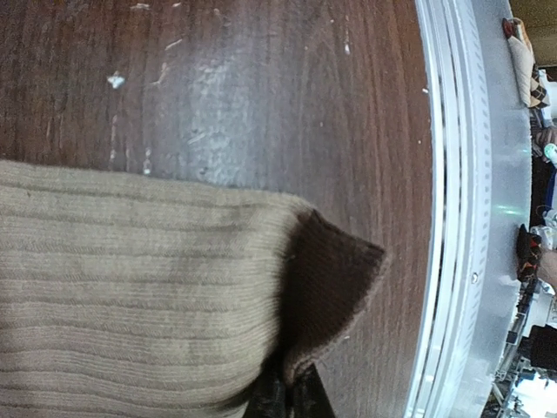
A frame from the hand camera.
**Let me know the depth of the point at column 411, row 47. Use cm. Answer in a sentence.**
The estimated depth of the point at column 411, row 47 from the camera is 13.3 centimetres.

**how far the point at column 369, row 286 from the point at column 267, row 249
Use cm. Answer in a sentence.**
The 3D distance between the point at column 369, row 286 and the point at column 267, row 249 comes to 3.1 centimetres.

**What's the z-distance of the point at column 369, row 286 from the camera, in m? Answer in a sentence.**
Relative to the camera, the point at column 369, row 286 sits at a depth of 0.078 metres.

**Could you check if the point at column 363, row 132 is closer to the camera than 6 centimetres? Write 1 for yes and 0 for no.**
0

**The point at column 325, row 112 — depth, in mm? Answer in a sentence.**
The estimated depth of the point at column 325, row 112 from the camera is 99 millimetres.

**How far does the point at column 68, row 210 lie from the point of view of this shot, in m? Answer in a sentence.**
The distance from the camera to the point at column 68, row 210 is 0.053 metres.

